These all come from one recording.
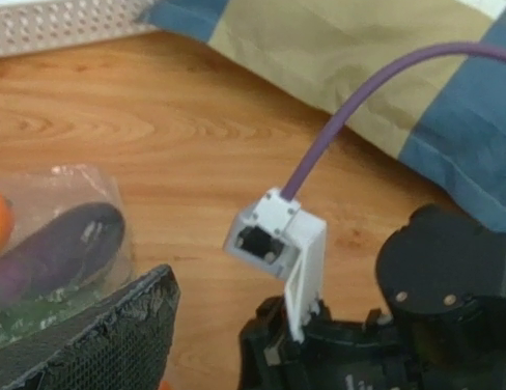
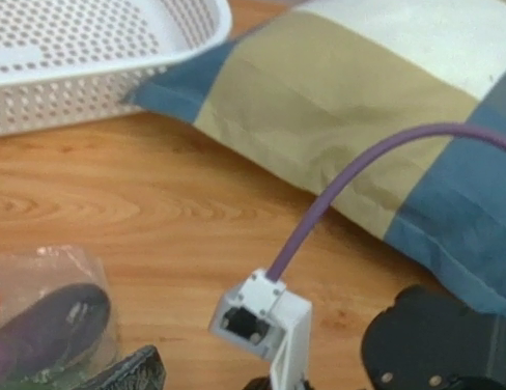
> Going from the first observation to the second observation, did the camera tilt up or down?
up
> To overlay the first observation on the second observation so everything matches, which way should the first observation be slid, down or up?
down
